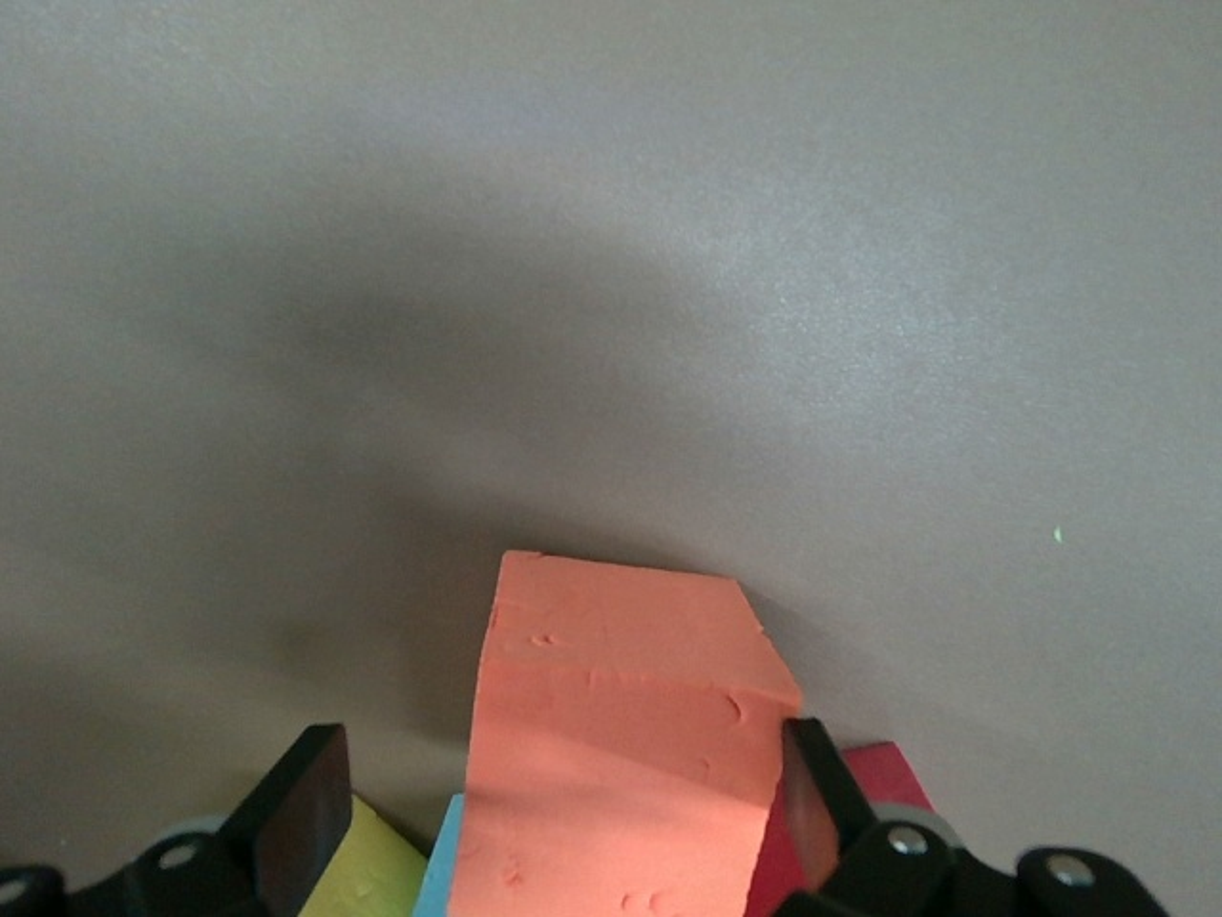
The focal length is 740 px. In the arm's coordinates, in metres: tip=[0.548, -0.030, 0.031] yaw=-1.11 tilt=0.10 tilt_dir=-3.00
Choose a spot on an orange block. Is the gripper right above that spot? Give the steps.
Orange block: pixel (634, 698)
Going straight down, the gripper lands at: (566, 730)
Error right in the image: about 0.015 m
Error up in the image: about 0.019 m
Image right, in the arm's axes = (cos(yaw), sin(yaw)) = (cos(-1.11), sin(-1.11)) = (0.445, -0.896)
Image up, in the arm's axes = (-sin(yaw), cos(yaw)) = (0.896, 0.445)
Move = error right * image right + error up * image up = 0.015 * (0.445, -0.896) + 0.019 * (0.896, 0.445) = (0.024, -0.005) m
Goal = tip + move = (0.548, -0.030) + (0.024, -0.005) = (0.572, -0.035) m
Length of the move = sqrt(0.024^2 + (-0.005)^2) = 0.025 m
Lined up (within 0.02 m)? 0.025 >= 0.02, so no
